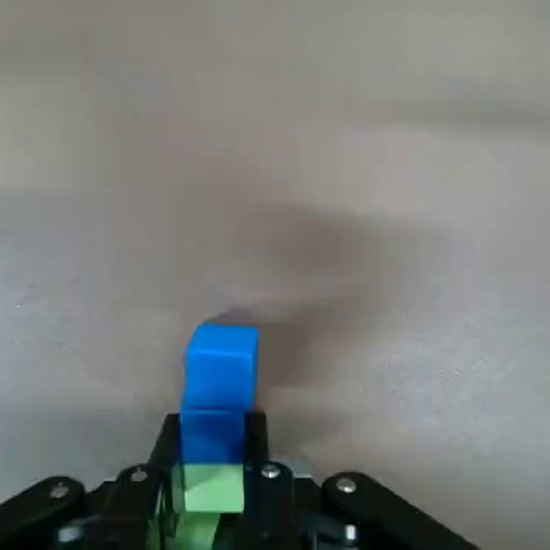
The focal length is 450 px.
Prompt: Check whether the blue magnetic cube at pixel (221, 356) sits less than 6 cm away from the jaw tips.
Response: Yes

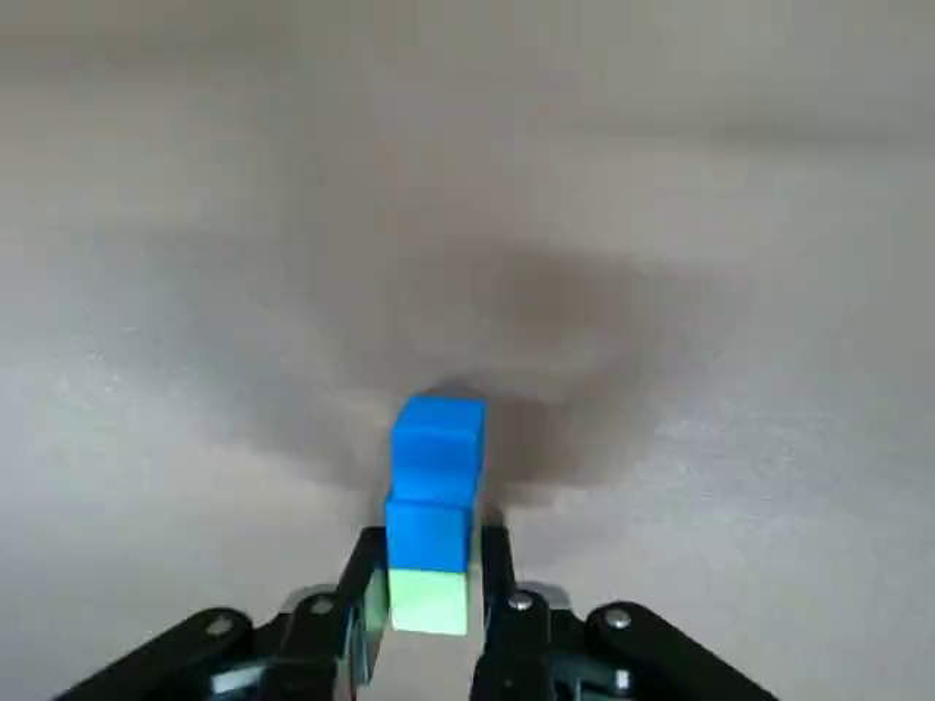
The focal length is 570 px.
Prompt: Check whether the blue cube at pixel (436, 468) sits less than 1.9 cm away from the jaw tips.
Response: No

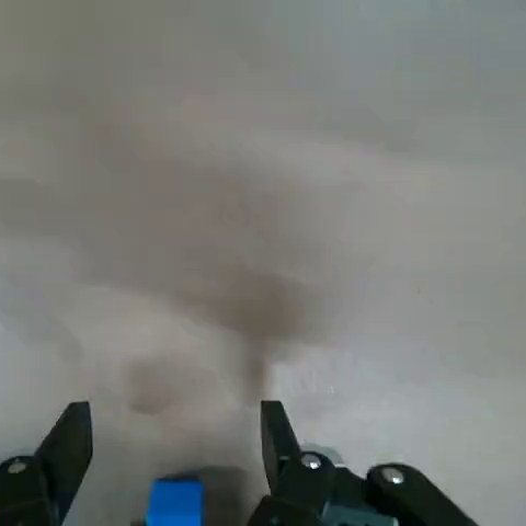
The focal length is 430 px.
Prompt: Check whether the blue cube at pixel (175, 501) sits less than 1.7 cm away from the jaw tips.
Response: No

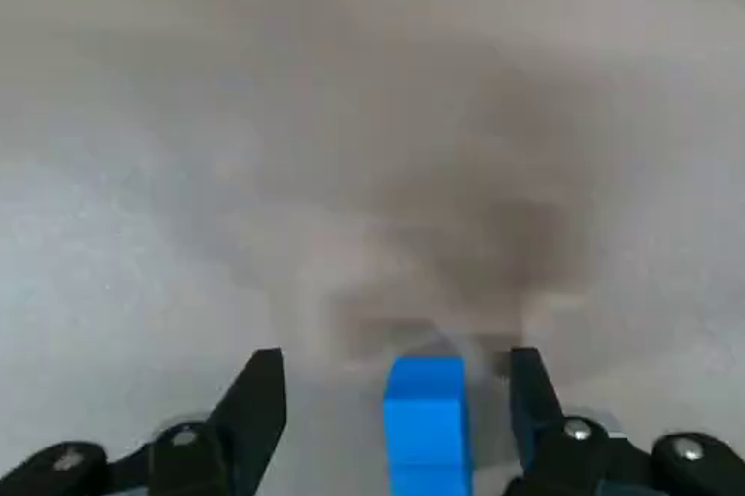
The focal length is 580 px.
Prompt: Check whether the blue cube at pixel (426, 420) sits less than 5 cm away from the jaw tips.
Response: Yes

